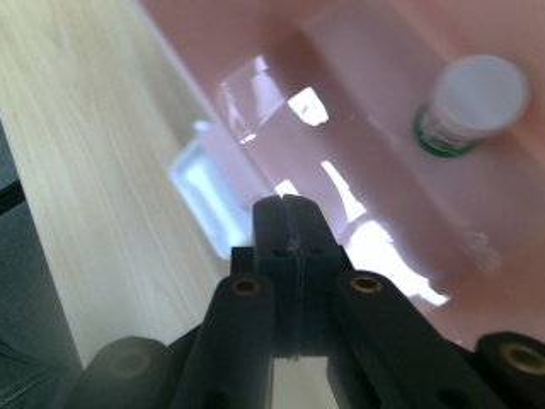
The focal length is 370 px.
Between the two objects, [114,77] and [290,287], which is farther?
[114,77]

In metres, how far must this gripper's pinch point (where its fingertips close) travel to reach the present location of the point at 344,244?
0.136

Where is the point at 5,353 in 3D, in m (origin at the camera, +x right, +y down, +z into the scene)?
(-0.254, 0.142, 0.335)

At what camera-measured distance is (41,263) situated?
13.30 inches

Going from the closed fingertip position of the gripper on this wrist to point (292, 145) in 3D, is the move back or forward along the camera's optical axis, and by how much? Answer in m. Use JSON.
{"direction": "forward", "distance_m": 0.141}

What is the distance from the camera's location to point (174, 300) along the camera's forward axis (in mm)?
249

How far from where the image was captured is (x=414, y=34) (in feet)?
0.846

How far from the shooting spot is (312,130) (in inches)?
10.01

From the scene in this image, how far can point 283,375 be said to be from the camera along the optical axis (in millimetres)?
233

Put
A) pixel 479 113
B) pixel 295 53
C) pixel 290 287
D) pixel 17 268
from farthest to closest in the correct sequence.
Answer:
1. pixel 17 268
2. pixel 295 53
3. pixel 479 113
4. pixel 290 287

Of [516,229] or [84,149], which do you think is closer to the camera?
[516,229]

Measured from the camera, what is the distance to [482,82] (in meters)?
0.190

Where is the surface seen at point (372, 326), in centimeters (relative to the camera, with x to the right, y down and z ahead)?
(1.6, 2.0, 6.2)

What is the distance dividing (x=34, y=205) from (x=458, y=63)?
0.298m

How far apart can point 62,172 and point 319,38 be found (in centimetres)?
21.7

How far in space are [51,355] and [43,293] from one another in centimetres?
6.4

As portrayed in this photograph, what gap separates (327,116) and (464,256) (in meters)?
0.123

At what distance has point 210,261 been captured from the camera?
250 mm

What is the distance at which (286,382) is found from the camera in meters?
0.232

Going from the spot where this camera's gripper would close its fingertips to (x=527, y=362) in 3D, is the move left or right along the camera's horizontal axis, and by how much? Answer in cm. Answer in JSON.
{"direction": "right", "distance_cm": 3.7}

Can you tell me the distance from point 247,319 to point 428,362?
0.093ft

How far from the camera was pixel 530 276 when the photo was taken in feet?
0.739

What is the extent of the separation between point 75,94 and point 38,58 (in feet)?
0.172

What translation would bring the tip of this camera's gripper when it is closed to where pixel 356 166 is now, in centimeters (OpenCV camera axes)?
(5.3, -3.2, 13.4)

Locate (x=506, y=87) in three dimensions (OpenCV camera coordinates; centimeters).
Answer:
(11.5, -5.7, 18.8)

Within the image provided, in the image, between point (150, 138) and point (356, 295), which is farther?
point (150, 138)

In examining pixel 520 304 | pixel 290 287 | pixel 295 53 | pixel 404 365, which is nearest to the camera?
pixel 404 365
